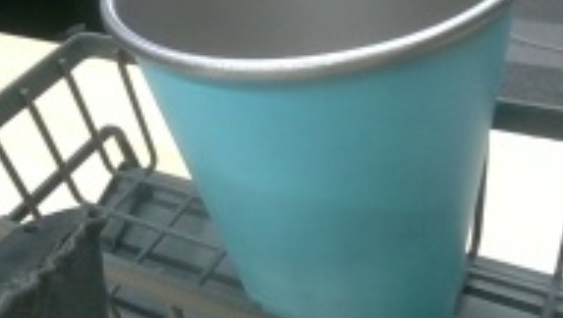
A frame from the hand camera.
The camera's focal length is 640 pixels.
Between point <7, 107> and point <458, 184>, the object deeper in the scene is point <7, 107>.
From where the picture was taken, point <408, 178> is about 120 mm away.
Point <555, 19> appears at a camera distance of 1620 mm.
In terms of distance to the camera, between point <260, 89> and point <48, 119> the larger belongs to point <48, 119>.
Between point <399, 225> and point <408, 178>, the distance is 13 mm.
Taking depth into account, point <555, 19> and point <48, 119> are 1512 mm apart.
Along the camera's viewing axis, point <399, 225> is 128 mm out.
